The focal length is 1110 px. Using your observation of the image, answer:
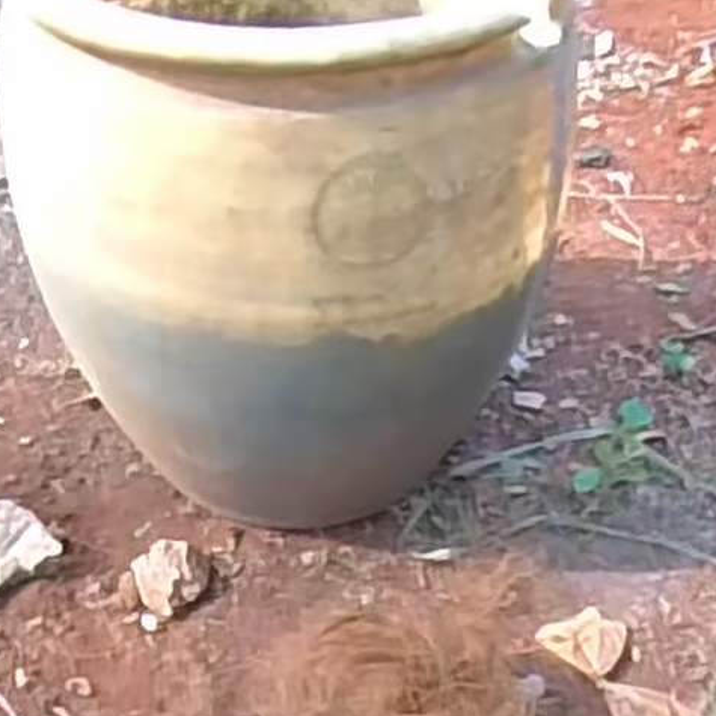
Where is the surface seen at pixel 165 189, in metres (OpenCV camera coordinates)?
(-0.127, -0.111, 0.731)

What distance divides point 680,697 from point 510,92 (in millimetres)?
501

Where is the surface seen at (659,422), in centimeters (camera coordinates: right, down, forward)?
(30.8, 6.7, 116.2)

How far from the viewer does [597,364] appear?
1225 mm

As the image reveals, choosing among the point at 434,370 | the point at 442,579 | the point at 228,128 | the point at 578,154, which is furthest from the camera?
the point at 578,154

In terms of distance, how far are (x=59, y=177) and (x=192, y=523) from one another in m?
0.38

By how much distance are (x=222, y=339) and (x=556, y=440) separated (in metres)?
0.46

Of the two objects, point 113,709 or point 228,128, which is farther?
point 113,709

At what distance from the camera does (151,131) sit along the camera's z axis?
2.355 feet

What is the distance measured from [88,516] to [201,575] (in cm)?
15.8

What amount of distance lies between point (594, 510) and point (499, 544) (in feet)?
0.38

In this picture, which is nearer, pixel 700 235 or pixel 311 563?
pixel 311 563

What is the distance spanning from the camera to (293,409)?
84.1 cm

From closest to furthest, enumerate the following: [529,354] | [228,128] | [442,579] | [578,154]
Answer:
[228,128], [442,579], [529,354], [578,154]

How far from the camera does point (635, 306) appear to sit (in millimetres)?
1298

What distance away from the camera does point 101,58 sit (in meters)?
0.71

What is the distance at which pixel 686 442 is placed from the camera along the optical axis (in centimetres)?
114.1

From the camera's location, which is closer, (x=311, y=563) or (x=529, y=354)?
(x=311, y=563)

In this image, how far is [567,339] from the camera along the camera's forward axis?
1260mm

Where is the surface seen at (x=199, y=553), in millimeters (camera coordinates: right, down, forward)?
(-140, 174, 973)

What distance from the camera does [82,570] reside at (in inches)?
38.99

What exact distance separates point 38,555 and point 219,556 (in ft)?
0.53

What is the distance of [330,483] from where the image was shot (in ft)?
3.18
